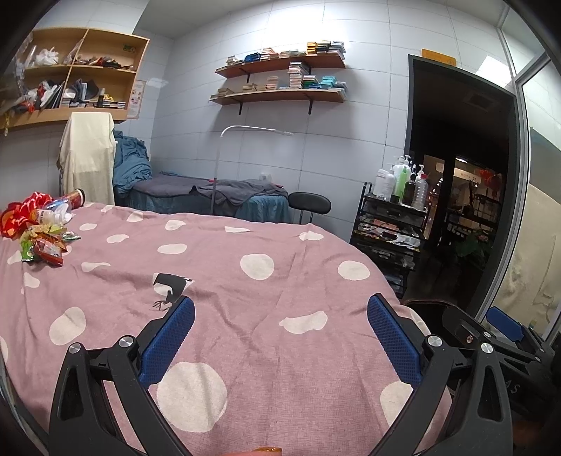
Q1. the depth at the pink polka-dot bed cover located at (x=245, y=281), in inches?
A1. It's about 14.5 in away.

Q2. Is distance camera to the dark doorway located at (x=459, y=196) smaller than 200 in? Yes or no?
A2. yes

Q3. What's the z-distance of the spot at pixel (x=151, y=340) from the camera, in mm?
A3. Looks like 67 mm.

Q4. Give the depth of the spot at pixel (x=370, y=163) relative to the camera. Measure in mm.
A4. Depth: 1320 mm.

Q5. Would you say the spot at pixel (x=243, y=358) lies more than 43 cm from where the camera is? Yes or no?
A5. no

